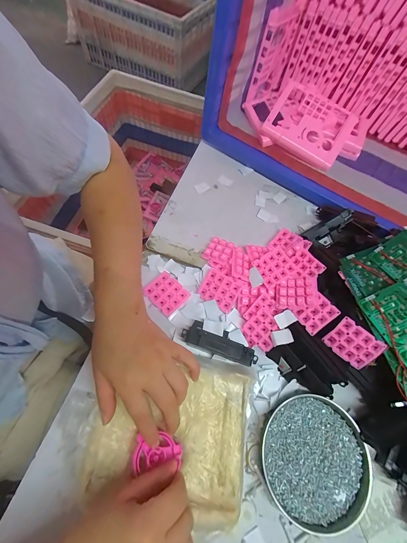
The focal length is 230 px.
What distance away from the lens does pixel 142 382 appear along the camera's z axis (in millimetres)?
247

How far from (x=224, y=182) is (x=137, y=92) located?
87.3 cm

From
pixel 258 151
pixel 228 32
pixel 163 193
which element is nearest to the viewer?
pixel 228 32

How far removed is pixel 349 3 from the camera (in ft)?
1.450

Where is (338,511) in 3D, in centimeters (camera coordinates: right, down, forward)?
(16.0, 28.3, 27.8)

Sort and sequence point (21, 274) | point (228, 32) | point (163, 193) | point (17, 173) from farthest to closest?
point (163, 193) → point (228, 32) → point (21, 274) → point (17, 173)

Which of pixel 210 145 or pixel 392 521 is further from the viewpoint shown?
pixel 210 145

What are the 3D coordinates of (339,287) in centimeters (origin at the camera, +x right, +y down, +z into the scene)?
(21.1, 2.5, 36.4)

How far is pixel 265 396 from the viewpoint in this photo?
0.320 m

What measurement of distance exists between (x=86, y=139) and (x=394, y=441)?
0.540 m

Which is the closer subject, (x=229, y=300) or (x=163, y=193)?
(x=229, y=300)

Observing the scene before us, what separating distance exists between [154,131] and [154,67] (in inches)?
26.58

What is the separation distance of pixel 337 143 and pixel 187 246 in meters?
0.382

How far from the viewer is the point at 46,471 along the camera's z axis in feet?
0.890

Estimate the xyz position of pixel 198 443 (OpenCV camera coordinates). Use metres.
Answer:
(-0.006, 0.204, 0.279)

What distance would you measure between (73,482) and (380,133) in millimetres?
856

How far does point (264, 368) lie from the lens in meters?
0.337

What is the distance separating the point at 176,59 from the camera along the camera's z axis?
1459 millimetres

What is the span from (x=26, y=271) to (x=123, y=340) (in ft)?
0.472

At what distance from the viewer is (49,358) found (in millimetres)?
367

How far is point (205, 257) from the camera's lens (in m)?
0.393

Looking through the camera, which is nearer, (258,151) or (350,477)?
(350,477)

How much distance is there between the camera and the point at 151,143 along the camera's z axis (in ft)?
4.140
